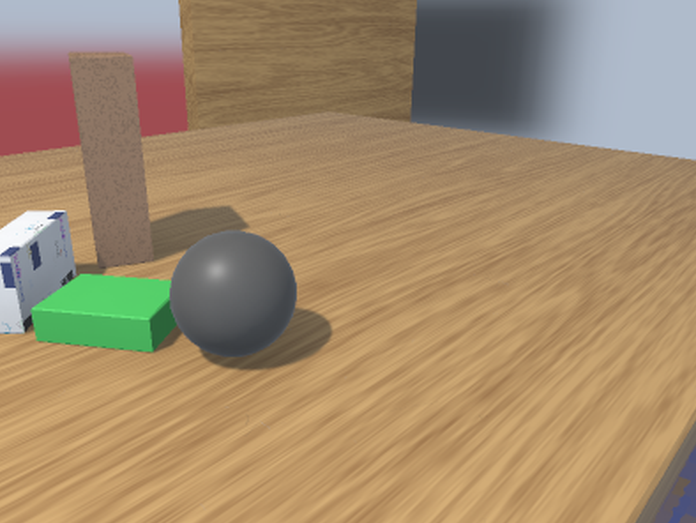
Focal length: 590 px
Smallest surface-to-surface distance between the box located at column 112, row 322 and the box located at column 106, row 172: 2.3 inches
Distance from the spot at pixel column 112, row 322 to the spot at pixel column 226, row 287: 3.1 inches
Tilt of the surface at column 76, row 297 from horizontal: 0°
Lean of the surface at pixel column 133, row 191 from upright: 0°
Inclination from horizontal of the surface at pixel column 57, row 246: 90°
